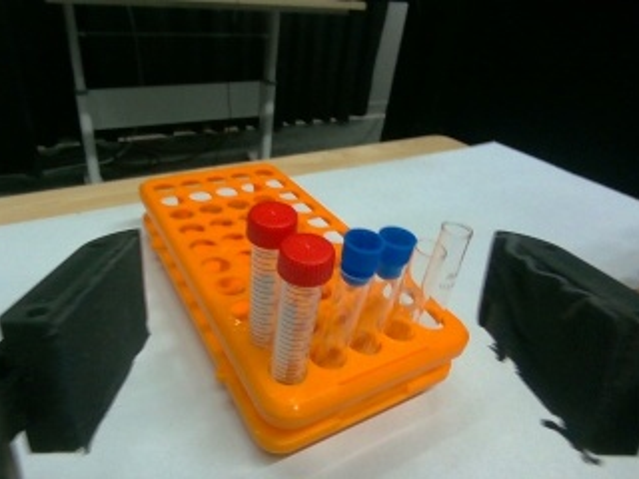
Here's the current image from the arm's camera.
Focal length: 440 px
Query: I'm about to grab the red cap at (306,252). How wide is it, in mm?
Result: Around 20 millimetres, I'd say.
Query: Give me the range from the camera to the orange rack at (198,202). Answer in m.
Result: Looks like 0.334 metres.
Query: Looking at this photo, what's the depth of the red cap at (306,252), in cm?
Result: That's 15.9 centimetres.
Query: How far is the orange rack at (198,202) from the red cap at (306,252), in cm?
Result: I'd say 19.2 centimetres.
